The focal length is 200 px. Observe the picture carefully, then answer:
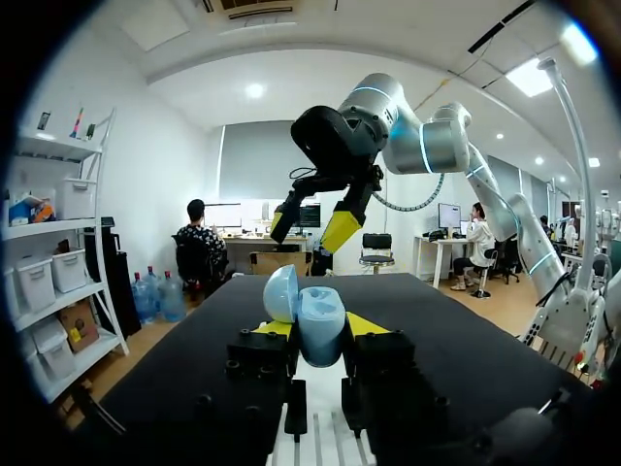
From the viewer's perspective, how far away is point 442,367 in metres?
0.218

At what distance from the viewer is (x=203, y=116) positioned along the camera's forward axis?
222.9 centimetres

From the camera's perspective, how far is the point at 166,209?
1932 millimetres

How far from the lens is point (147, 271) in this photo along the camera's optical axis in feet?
5.219

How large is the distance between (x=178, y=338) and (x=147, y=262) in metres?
2.055

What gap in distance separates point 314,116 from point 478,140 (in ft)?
12.891

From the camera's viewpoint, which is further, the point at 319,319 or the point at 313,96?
the point at 313,96

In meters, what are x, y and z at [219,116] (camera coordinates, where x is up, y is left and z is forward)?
(1.756, 1.468, 2.352)

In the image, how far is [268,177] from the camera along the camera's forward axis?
109.84 inches

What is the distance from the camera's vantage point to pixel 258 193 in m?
2.792

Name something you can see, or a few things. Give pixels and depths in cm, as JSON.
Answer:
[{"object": "case", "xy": [319, 325], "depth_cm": 9.6}]

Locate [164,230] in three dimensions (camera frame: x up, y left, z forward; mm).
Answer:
(77, 1850, 1916)

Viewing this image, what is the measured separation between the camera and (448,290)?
224.1cm

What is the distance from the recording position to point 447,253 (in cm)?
274.3

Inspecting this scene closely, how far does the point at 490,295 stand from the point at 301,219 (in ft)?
8.969

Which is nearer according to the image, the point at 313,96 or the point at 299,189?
the point at 299,189

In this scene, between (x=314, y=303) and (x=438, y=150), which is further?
(x=438, y=150)

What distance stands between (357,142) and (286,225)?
14.0 cm
